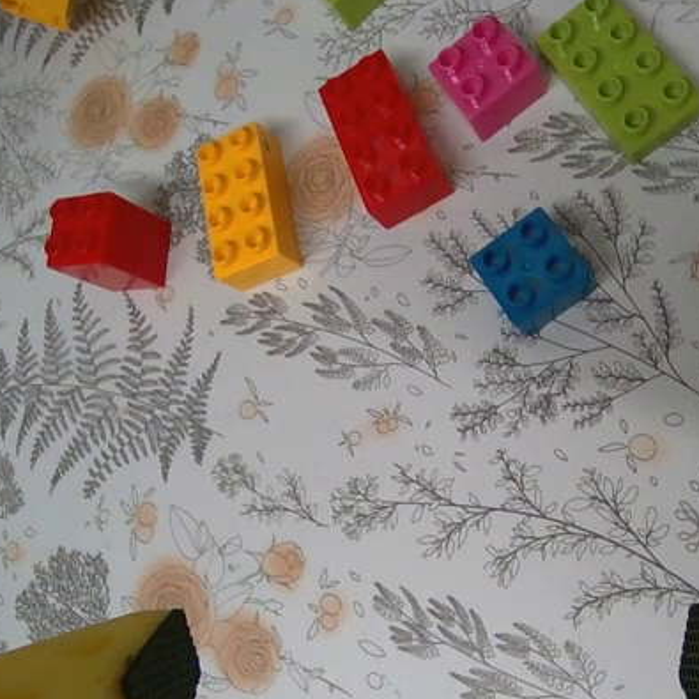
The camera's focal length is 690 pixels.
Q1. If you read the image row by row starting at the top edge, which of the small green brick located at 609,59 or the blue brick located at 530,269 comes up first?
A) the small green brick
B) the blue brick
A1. A)

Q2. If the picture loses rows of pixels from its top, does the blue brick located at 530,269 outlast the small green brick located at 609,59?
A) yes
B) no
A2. A)

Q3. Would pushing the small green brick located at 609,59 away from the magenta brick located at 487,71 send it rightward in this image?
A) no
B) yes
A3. B)

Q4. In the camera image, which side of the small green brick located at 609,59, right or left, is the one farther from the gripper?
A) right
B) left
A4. A)

